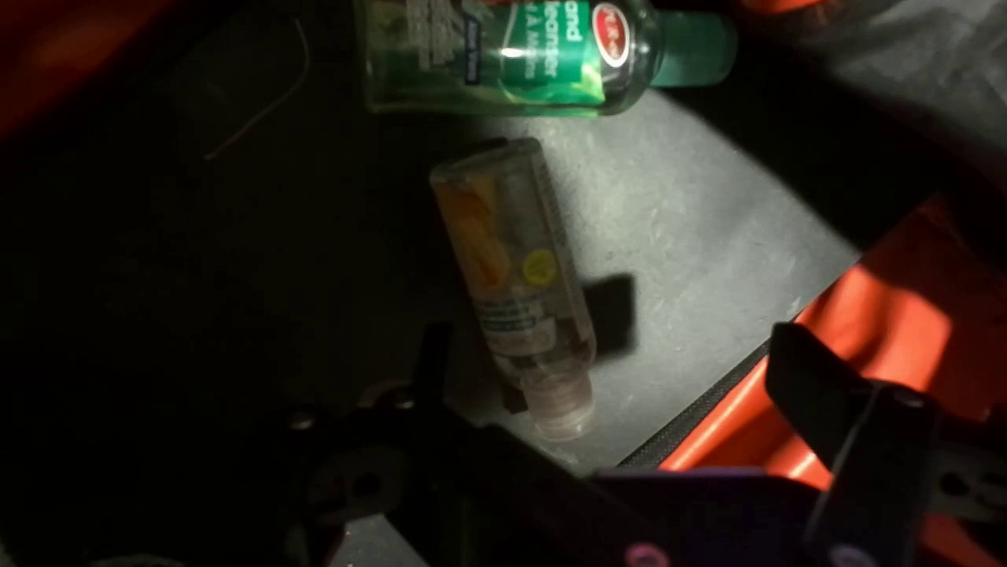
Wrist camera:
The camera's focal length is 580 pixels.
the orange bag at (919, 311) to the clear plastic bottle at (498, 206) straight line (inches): 7.5
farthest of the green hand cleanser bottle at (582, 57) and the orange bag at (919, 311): orange bag
